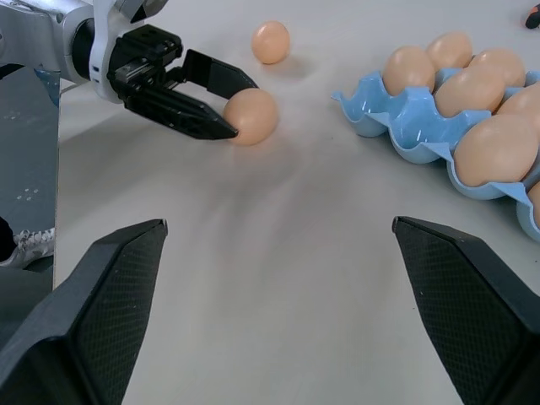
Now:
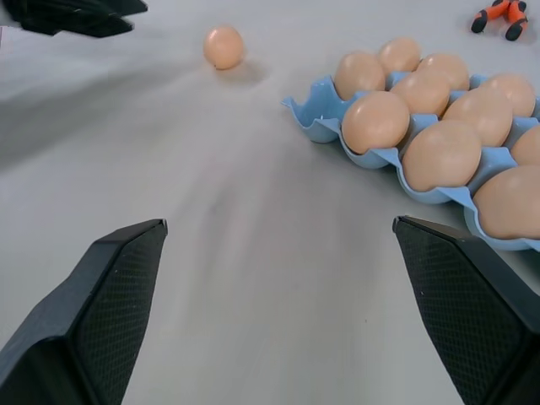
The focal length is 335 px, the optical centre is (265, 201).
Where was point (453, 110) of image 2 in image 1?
[508, 106]
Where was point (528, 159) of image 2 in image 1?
out of view
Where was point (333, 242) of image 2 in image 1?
[381, 232]
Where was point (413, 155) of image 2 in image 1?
[465, 150]
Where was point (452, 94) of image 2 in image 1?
[507, 90]
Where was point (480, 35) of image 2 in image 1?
[536, 31]
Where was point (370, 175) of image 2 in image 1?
[420, 169]
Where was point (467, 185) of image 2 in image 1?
[521, 180]
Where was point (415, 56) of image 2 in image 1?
[467, 52]
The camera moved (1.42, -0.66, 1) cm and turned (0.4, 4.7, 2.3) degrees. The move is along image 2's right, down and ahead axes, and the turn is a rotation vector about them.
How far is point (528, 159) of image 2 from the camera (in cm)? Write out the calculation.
Match in image 1: out of view, so can't triangulate
Estimated depth ≈ 20.3 cm
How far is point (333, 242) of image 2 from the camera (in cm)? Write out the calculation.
Match in image 1: (381, 232)
Lens distortion: small
With the camera's turn undone = (381, 232) rotated by (-0.4, -4.7, -2.3) degrees = (352, 230)
Disparity in x = 352 − 333 = 19 px
Pixels from centre = 352 − 265 = 87 px
Depth = (focal length × move right − pixels from centre × move ahead) ÷ disparity = (335 × 1.42 − 87 × 1) ÷ 19 = (475.7 − 87) ÷ 19 = 388.7 ÷ 19 = 20.5 cm
